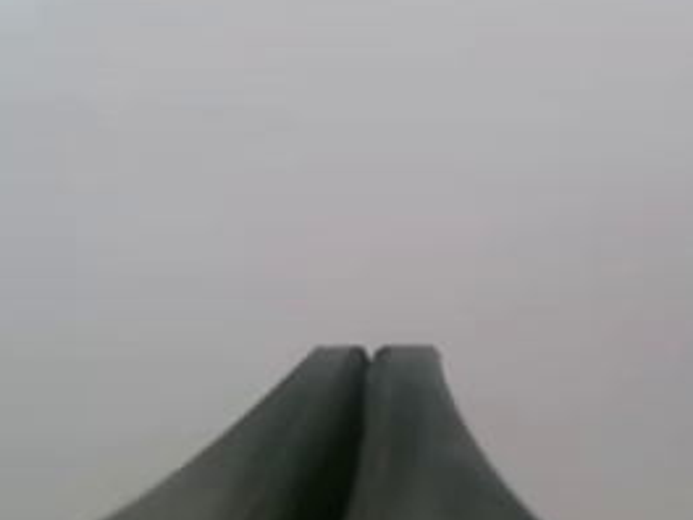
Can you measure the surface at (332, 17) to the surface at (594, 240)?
155 mm

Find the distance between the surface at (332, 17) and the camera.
456 mm

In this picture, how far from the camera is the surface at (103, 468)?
508 mm

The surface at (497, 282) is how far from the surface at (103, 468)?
205 mm

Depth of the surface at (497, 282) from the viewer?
461 mm

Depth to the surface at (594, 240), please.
451 mm

